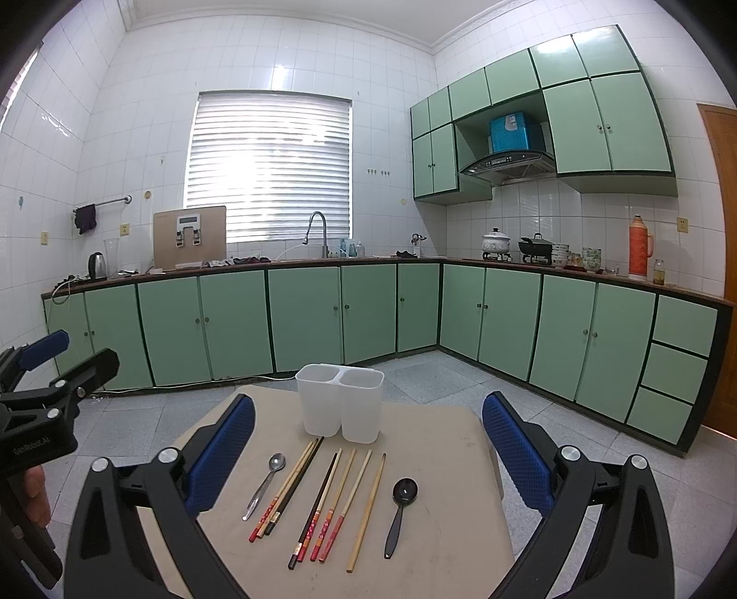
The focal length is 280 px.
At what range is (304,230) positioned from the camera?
2244 mm

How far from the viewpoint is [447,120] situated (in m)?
1.985

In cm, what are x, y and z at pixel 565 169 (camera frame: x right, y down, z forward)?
(116.0, -85.0, 120.3)

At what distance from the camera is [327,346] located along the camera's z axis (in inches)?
74.82

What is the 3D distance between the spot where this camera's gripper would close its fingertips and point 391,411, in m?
0.487

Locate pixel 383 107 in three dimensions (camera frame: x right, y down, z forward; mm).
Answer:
(158, -2086, 2303)

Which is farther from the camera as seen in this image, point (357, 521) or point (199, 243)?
point (199, 243)

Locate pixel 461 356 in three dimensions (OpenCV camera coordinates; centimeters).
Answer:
(74.8, 34.3, 217.8)

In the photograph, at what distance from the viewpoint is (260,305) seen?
5.487 feet

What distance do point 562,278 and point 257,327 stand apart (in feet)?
6.026

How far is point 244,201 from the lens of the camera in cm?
197.7

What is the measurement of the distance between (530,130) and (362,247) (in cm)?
176.8

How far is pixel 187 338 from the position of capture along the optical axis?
58.80 inches

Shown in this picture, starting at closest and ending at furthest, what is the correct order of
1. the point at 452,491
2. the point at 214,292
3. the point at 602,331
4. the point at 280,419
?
the point at 452,491 < the point at 280,419 < the point at 602,331 < the point at 214,292

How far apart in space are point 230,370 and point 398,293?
131.0 centimetres

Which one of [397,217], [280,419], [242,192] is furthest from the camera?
[397,217]

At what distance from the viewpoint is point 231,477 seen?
35.5 centimetres

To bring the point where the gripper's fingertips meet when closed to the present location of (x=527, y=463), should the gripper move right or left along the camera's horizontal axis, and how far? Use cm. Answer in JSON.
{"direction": "right", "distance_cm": 5.4}

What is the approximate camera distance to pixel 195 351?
60.33 inches

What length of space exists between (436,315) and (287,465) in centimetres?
206.2

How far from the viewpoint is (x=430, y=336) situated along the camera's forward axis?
2.341 m

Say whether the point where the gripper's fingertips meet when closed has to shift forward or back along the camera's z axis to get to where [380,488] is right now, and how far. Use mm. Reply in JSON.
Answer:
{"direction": "forward", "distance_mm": 229}

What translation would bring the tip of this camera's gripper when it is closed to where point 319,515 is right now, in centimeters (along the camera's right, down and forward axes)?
(-6.6, 23.3, 17.4)

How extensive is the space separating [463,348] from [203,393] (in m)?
1.907

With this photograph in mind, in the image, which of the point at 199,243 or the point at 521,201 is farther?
the point at 521,201

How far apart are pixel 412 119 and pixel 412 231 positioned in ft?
4.063

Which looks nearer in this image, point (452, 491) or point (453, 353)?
point (452, 491)
